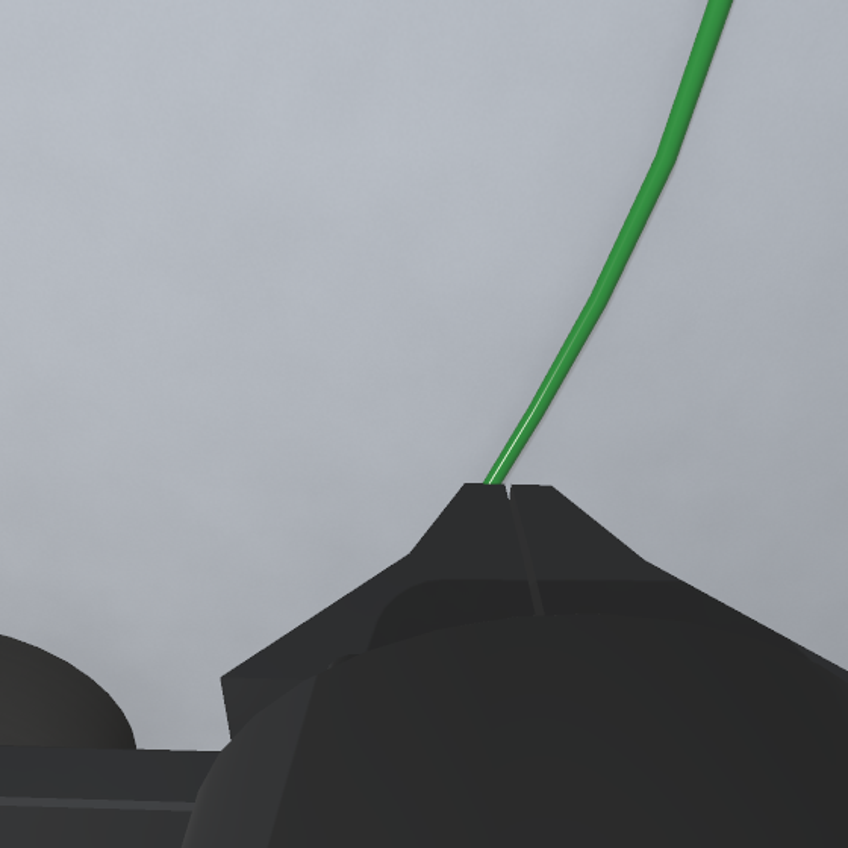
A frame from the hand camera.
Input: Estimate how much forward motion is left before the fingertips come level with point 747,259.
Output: 77 mm.
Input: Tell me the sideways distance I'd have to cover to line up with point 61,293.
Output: Left 98 mm.
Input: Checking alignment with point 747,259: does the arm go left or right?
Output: Right.
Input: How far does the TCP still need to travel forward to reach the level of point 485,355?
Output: 75 mm.
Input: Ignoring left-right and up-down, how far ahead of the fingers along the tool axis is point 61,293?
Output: 72 mm.
